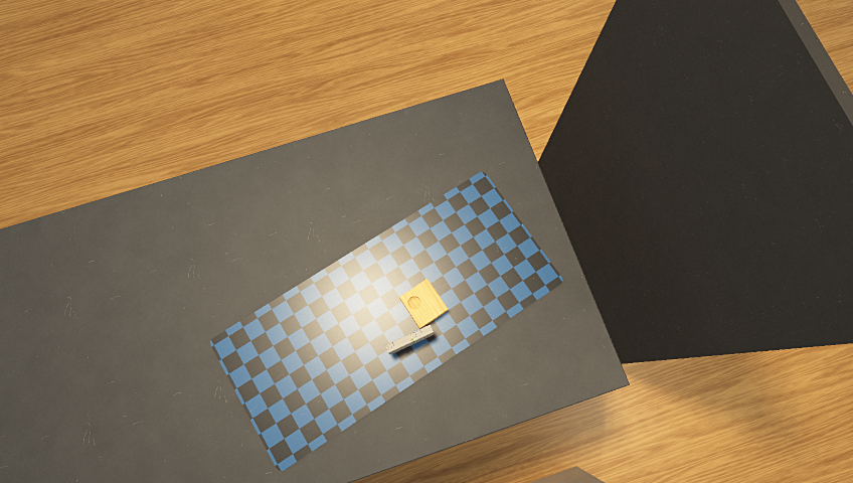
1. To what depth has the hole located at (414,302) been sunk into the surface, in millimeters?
9mm
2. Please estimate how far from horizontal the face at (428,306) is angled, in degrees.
0 deg
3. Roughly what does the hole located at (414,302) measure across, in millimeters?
24mm
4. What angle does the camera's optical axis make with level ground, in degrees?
75 deg
